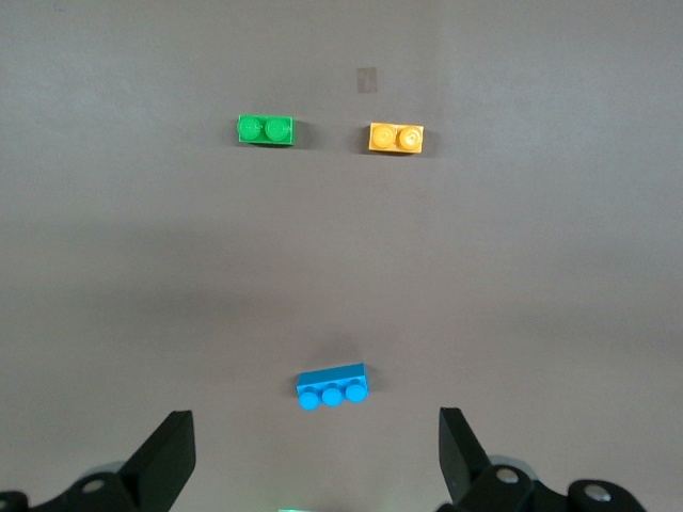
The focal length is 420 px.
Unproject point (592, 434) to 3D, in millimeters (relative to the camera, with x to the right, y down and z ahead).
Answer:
(374, 263, 618)

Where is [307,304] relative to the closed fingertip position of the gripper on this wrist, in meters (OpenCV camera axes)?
(-0.040, -0.002, 0.405)

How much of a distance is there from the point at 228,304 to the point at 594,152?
1.713ft

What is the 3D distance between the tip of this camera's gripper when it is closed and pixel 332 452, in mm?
513

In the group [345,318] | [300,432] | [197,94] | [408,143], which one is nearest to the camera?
[408,143]

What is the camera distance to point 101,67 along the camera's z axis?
501 mm

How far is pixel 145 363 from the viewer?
0.59 meters

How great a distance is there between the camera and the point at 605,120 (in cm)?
51.8

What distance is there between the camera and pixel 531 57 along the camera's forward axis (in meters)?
0.50

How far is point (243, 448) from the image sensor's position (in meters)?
0.62

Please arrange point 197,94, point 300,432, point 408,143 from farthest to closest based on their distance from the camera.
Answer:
point 300,432 → point 197,94 → point 408,143

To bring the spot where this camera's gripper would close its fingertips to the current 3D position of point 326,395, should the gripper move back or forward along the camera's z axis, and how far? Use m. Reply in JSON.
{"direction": "forward", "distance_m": 0.382}

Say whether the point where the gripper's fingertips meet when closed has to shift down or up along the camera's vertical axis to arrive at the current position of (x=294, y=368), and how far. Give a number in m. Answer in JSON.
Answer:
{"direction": "down", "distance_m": 0.092}

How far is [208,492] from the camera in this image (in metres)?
0.64

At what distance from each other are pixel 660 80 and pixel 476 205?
0.27 meters

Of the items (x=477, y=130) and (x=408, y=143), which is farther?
(x=477, y=130)

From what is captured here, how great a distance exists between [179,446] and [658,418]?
728 millimetres

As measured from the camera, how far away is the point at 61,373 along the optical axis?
1.937ft

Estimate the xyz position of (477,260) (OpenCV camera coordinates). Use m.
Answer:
(0.179, 0.000, 0.557)

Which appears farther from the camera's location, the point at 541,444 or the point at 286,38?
the point at 541,444

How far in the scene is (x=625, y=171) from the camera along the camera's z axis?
53.2cm

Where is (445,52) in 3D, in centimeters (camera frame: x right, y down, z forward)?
(12.2, -25.3, 49.9)

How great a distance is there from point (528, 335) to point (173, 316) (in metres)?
0.50

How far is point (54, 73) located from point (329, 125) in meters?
0.34

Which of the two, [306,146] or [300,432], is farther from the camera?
[300,432]

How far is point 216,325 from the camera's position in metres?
0.57

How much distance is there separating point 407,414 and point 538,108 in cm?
45.4
